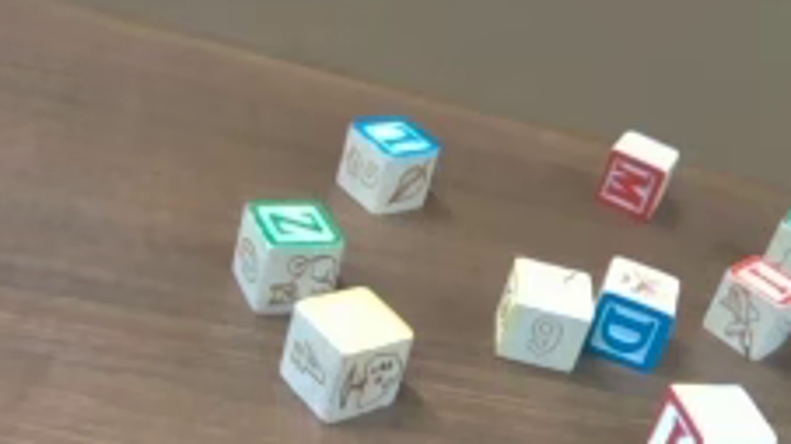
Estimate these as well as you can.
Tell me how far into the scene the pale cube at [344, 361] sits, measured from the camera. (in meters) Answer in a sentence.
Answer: The camera sees the pale cube at [344, 361] at a depth of 0.364 m.
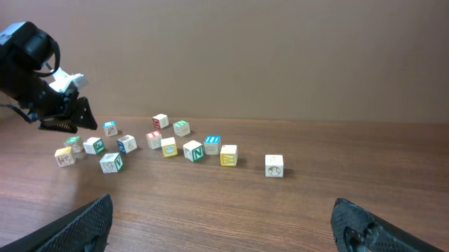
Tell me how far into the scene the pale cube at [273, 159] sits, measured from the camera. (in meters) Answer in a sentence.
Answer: The camera sees the pale cube at [273, 159] at a depth of 0.398 m.
